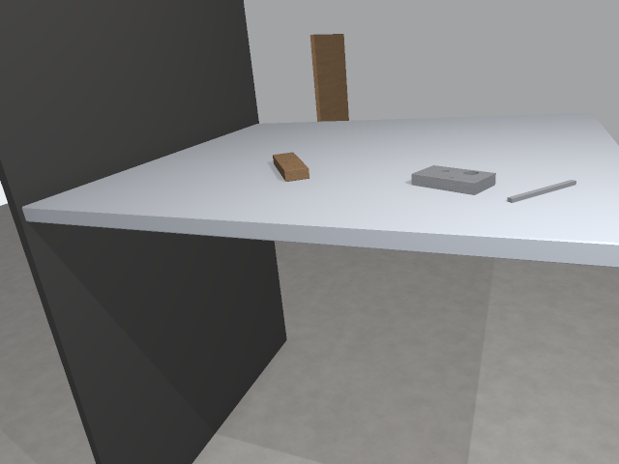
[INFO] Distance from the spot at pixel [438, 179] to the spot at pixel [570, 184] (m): 0.189
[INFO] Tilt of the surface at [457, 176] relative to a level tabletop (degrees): 2
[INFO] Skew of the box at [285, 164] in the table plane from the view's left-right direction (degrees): 78
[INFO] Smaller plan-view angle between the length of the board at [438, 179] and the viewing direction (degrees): 41
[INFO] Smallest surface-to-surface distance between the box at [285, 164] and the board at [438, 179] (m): 0.198
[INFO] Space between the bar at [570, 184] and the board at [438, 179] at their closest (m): 0.052
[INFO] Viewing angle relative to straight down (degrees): 69
